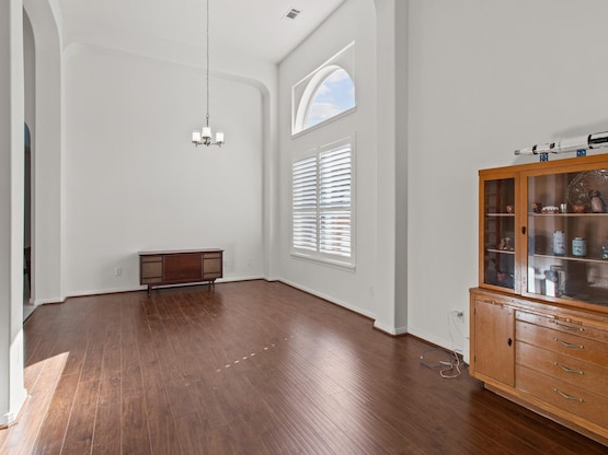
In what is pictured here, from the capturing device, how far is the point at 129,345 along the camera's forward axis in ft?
11.9

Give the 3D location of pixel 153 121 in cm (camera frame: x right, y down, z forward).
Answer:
(-273, -192, 625)

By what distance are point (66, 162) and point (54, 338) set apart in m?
3.13

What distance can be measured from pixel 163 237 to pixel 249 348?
364 cm

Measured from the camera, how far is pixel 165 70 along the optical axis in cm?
630

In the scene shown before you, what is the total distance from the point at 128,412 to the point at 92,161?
4.80 m

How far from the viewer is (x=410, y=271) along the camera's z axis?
3967 mm

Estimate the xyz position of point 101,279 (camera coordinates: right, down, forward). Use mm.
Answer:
(-3487, 892, 5898)

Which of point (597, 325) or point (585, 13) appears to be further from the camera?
point (585, 13)

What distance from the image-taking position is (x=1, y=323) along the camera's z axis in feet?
7.17

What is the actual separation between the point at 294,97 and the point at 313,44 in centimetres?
99

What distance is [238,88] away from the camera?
6994 mm

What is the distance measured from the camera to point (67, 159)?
561 centimetres

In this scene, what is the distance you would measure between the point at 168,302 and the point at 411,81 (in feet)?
15.0

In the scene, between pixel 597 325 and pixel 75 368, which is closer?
pixel 597 325

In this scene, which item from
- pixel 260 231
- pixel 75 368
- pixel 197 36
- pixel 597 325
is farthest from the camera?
pixel 260 231

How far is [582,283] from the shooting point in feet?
7.31

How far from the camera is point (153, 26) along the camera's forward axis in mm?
5601

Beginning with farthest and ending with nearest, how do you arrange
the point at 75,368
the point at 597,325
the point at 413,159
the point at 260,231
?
1. the point at 260,231
2. the point at 413,159
3. the point at 75,368
4. the point at 597,325

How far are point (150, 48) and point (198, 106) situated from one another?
1209 millimetres

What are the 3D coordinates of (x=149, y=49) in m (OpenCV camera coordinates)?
(-2.70, -3.11, 5.98)

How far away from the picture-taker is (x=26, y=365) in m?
3.08
